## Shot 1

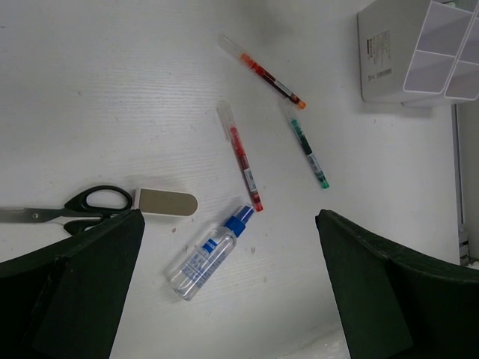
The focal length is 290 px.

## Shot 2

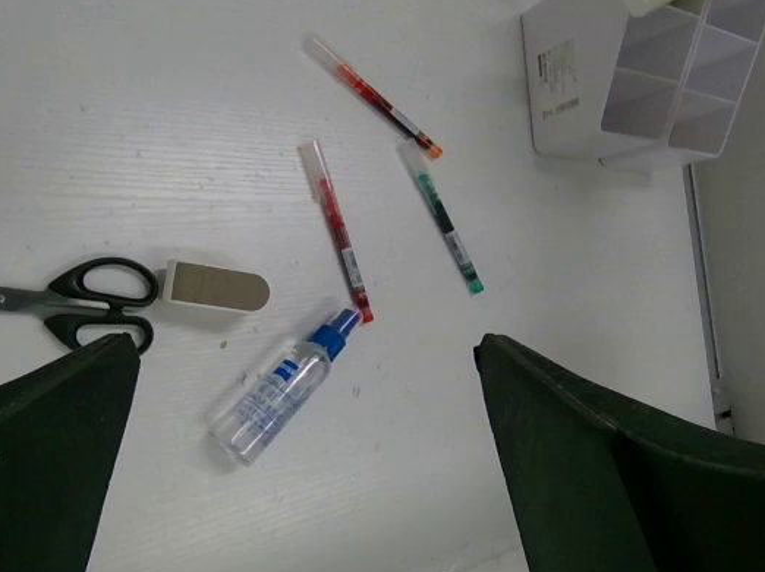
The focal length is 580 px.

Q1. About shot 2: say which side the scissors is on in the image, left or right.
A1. Left

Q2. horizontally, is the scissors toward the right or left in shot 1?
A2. Left

